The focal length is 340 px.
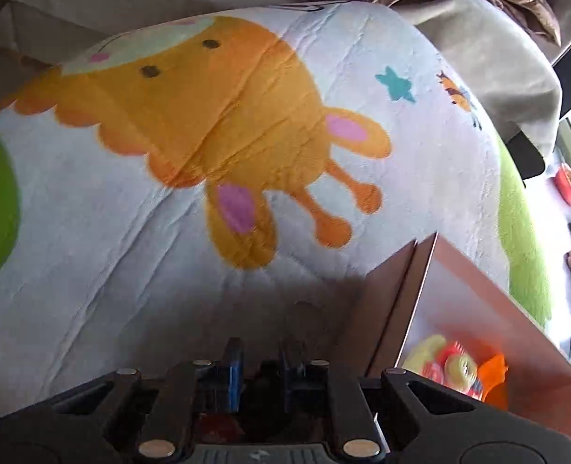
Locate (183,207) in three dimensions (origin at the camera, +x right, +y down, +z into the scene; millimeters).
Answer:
(-60, -15, 200)

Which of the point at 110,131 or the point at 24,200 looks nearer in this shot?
the point at 24,200

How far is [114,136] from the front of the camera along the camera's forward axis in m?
0.201

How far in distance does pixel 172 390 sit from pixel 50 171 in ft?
0.554

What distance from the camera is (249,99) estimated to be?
0.251 m

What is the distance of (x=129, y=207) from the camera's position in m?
0.187

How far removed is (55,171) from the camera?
0.175 metres

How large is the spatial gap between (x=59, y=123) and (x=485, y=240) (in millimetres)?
359

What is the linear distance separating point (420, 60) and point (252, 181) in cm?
27.5

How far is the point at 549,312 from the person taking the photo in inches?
11.47

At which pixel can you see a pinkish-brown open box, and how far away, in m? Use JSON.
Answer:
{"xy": [464, 285], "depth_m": 0.177}

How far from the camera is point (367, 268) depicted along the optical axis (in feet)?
0.740

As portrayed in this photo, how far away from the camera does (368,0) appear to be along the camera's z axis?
0.465 metres

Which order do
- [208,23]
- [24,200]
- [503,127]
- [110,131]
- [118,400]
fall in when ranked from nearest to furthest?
1. [118,400]
2. [24,200]
3. [110,131]
4. [208,23]
5. [503,127]

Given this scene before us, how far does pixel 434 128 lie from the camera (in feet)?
1.027

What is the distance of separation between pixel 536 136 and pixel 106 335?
652mm

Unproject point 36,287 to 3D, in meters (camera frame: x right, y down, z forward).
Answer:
(-0.129, 0.026, 0.145)

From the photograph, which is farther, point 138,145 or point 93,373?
point 138,145
